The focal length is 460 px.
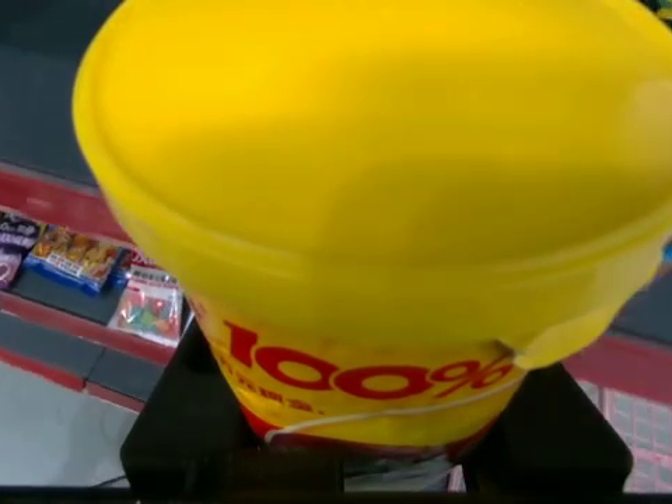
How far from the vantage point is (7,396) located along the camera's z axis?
1.137m

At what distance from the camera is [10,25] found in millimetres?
511

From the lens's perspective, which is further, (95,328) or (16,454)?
(16,454)

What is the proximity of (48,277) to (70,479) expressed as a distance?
565 mm

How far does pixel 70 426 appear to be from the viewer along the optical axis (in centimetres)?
109.9

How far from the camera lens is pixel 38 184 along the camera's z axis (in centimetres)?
38.0

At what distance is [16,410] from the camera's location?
1.120 metres

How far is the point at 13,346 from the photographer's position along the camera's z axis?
1.130m

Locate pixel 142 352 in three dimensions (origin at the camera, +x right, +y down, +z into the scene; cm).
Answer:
(-32.5, 16.8, 75.9)

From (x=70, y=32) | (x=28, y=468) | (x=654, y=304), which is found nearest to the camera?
(x=654, y=304)

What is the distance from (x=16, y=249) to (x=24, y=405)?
541 mm

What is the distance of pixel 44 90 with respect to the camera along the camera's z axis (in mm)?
445

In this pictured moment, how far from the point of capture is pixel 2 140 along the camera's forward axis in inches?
15.90

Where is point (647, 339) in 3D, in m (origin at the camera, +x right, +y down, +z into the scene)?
(0.199, 0.056, 0.308)

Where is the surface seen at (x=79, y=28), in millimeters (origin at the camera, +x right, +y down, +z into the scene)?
(-290, -253, 507)

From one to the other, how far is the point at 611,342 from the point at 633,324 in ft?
0.059

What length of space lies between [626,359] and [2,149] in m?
0.523

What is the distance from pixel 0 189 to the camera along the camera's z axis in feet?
1.295

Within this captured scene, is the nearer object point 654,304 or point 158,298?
point 654,304

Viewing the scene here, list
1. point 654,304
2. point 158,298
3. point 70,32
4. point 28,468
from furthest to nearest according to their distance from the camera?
point 28,468
point 158,298
point 70,32
point 654,304

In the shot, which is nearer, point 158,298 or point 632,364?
point 632,364

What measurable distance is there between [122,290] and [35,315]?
171mm
